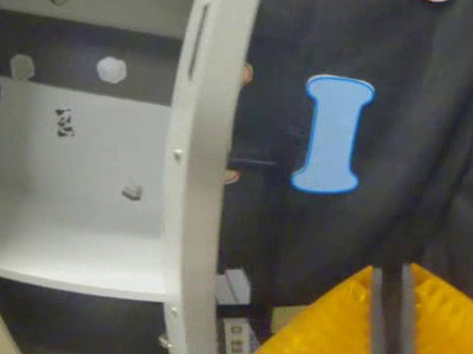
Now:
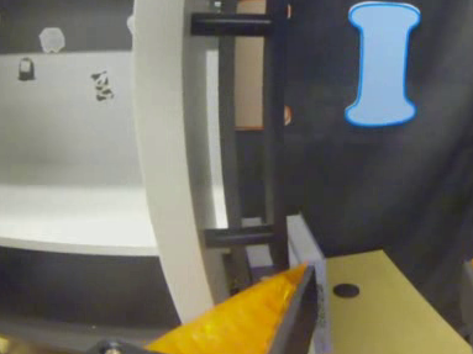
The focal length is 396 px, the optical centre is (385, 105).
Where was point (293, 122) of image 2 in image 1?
[238, 182]
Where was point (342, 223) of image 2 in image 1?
[278, 280]
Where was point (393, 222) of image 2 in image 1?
[325, 283]
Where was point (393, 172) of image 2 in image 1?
[329, 236]
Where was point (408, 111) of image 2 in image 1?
[351, 182]
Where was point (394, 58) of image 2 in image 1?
[344, 132]
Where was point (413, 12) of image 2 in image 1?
[367, 90]
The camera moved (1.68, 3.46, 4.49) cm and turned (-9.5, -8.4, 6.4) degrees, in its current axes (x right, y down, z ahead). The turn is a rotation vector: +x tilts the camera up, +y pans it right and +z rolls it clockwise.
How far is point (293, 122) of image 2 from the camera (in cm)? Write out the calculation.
In image 1: (238, 182)
Lens distortion: too large to triangulate
Estimated depth ≈ 88.2 cm
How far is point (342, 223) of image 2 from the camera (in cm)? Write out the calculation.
In image 1: (278, 280)
Lens distortion: too large to triangulate
Estimated depth ≈ 98.7 cm
